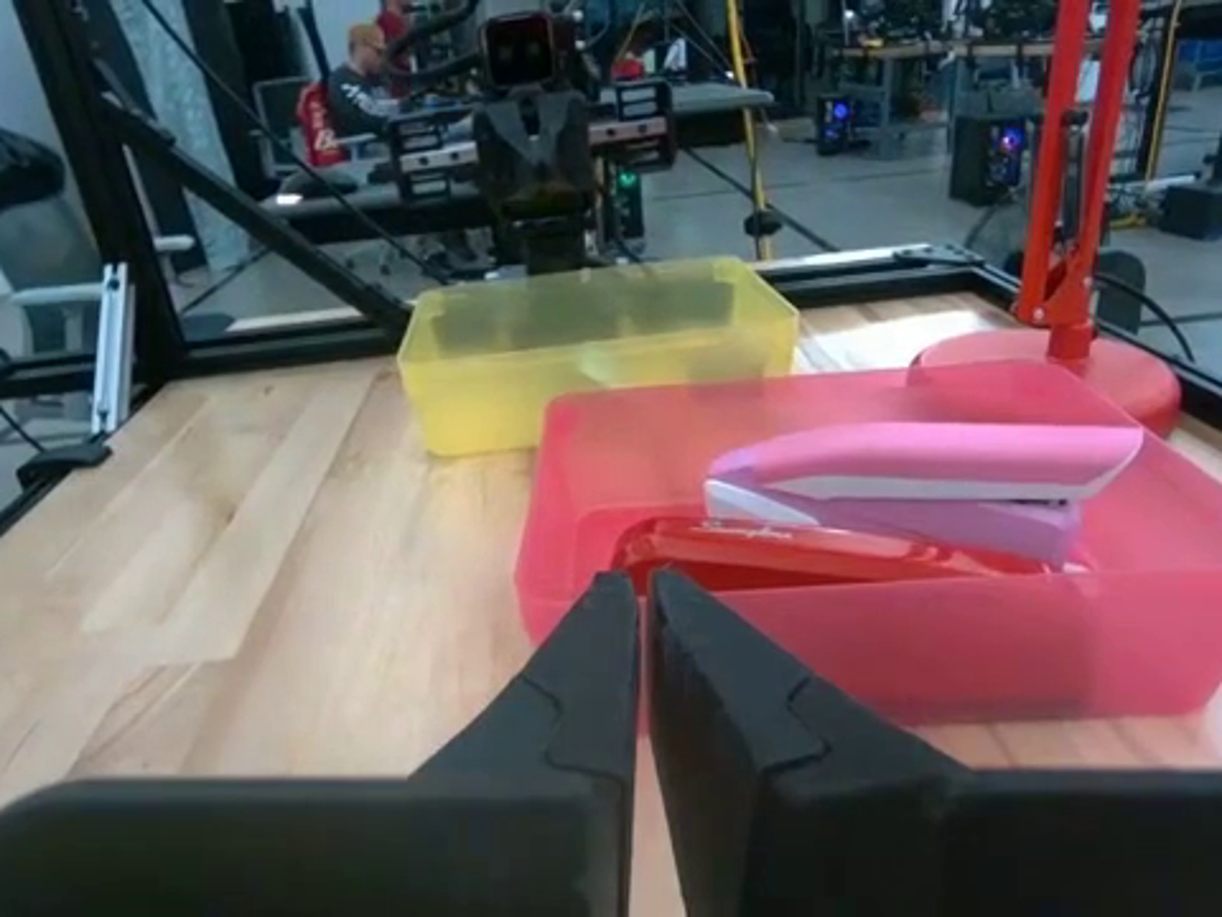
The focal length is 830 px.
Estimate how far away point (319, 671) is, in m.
0.360
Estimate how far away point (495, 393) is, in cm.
51.2
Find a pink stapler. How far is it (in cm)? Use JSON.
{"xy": [981, 485], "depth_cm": 32.0}
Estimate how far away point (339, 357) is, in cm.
74.4
